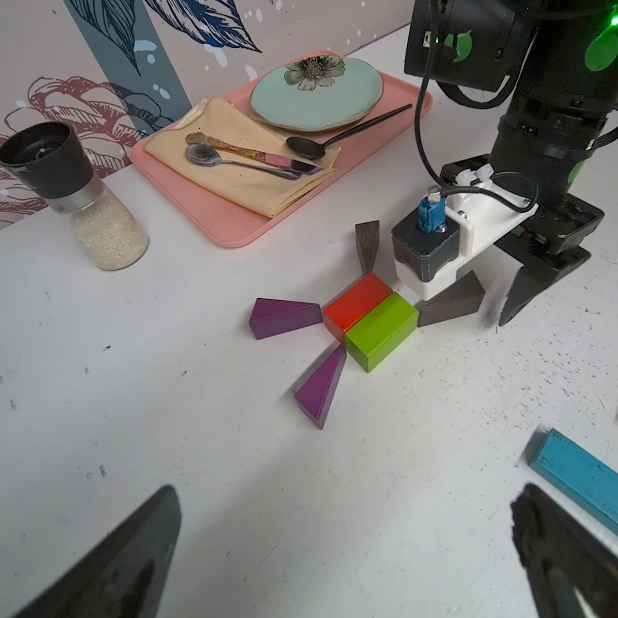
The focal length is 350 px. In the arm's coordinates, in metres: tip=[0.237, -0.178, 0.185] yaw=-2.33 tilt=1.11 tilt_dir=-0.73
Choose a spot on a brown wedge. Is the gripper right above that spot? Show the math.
Brown wedge: at (367, 244)
Where the gripper would land: (361, 544)
Error right in the picture ≈ 0.013 m
Error up in the picture ≈ 0.232 m
Picture right, in the arm's axes = (cos(yaw), sin(yaw)) = (cos(-2.33), sin(-2.33)) = (-0.688, -0.725)
Picture up, in the arm's axes = (-sin(yaw), cos(yaw)) = (0.725, -0.688)
Move = error right * picture right + error up * picture up = 0.013 * (-0.688, -0.725) + 0.232 * (0.725, -0.688) = (0.159, -0.169) m
Goal = tip + move = (0.237, -0.178) + (0.159, -0.169) = (0.396, -0.347) m
Length of the move = sqrt(0.159^2 + (-0.169)^2) = 0.232 m
Lined up (within 0.02 m)? 0.232 >= 0.02, so no
